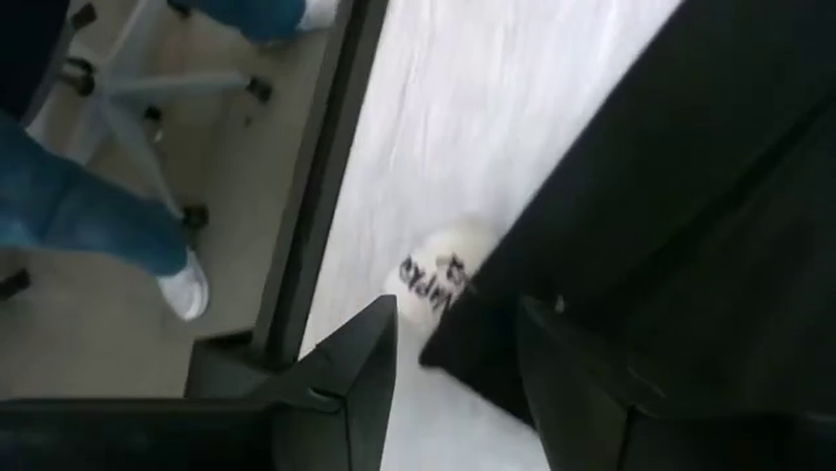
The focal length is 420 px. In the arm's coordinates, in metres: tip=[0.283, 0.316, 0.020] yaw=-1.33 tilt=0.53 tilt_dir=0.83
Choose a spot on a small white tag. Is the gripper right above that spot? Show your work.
Small white tag: at (435, 278)
Spot straight below the gripper: (467, 307)
Offset right in the image ≈ -0.009 m
Offset up in the image ≈ 0.007 m
Image right, in the arm's axes = (cos(yaw), sin(yaw)) = (cos(-1.33), sin(-1.33)) = (0.238, -0.971)
Image up, in the arm's axes = (-sin(yaw), cos(yaw)) = (0.971, 0.238)
Move = offset right · image right + offset up · image up = -0.009 · (0.238, -0.971) + 0.007 · (0.971, 0.238) = (0.005, 0.010) m
Goal = tip + move = (0.283, 0.316) + (0.005, 0.010) = (0.288, 0.326) m
Distance to move = √(0.005² + 0.010²) = 0.011 m
Lined up (within 0.02 m)? 0.011 < 0.02, so yes
